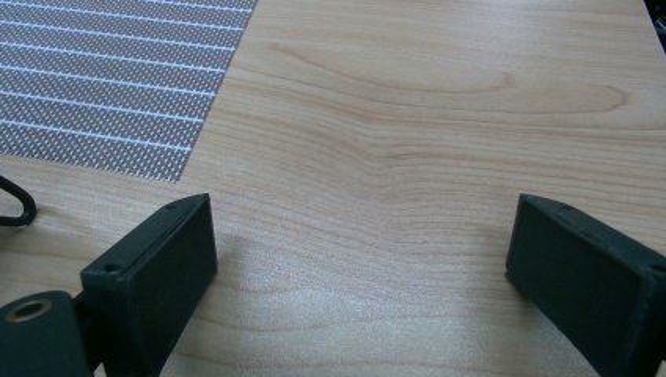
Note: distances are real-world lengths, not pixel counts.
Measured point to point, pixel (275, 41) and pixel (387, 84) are 5cm apart.
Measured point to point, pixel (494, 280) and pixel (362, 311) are 4cm apart.
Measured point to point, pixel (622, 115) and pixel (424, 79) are 7cm apart.
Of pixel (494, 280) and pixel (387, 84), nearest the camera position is pixel (494, 280).
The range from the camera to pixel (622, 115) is 13cm.
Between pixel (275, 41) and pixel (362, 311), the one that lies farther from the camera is pixel (275, 41).
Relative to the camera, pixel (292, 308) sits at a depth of 9cm.
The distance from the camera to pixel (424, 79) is 14cm.
